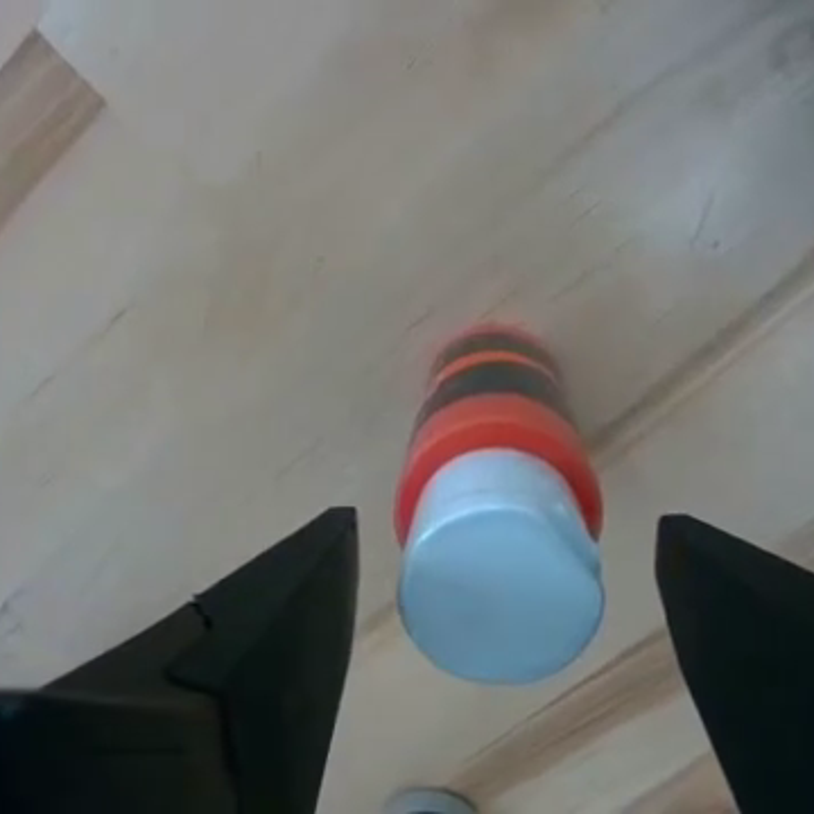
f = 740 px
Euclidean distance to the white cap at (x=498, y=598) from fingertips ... 1.7 cm.
